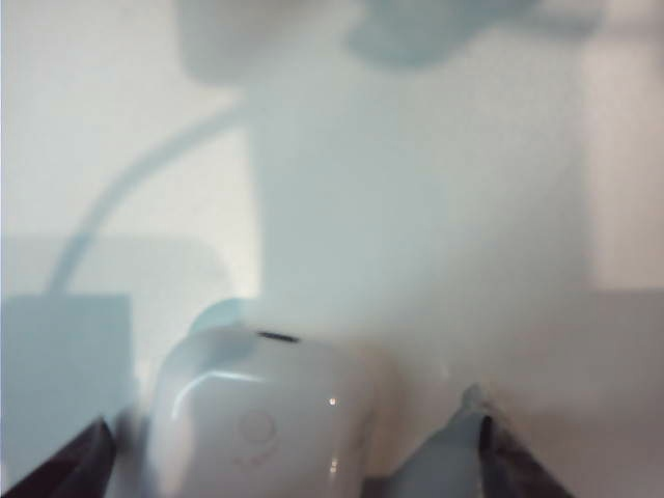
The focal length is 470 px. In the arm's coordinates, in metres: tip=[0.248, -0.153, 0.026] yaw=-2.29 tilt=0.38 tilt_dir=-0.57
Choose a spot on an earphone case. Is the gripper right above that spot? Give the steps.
Earphone case: at (260, 416)
Spot straight below the gripper: (294, 438)
Error right in the image ≈ -0.005 m
Error up in the image ≈ 0.010 m
Image right, in the arm's axes = (cos(yaw), sin(yaw)) = (cos(-2.29), sin(-2.29)) = (-0.659, -0.752)
Image up, in the arm's axes = (-sin(yaw), cos(yaw)) = (0.752, -0.659)
Move = error right × image right + error up × image up = -0.005 × (-0.659, -0.752) + 0.010 × (0.752, -0.659) = (0.011, -0.003) m
New position = tip + move = (0.248, -0.153) + (0.011, -0.003) = (0.259, -0.156) m
Distance to move = √(0.011² + (-0.003)²) = 0.011 m
Lined up (within 0.02 m)? 0.011 < 0.02, so yes
